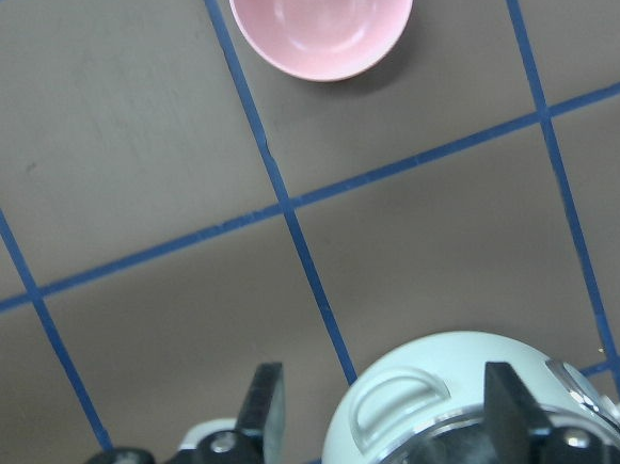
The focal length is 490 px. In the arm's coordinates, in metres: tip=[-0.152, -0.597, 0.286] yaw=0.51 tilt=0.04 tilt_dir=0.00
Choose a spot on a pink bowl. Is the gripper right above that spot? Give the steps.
Pink bowl: at (321, 15)
Spot straight below the gripper: (347, 234)
Error right in the picture ≈ -0.019 m
Error up in the picture ≈ 0.185 m
Picture right, in the arm's axes = (cos(yaw), sin(yaw)) = (cos(0.51), sin(0.51)) = (0.873, 0.488)
Picture up, in the arm's axes = (-sin(yaw), cos(yaw)) = (-0.488, 0.873)
Move = error right * picture right + error up * picture up = -0.019 * (0.873, 0.488) + 0.185 * (-0.488, 0.873) = (-0.107, 0.152) m
Target = tip + move = (-0.152, -0.597) + (-0.107, 0.152) = (-0.259, -0.445) m
Distance to move = sqrt((-0.107)^2 + 0.152^2) = 0.186 m
Lined up (within 0.02 m)? 0.186 >= 0.02, so no
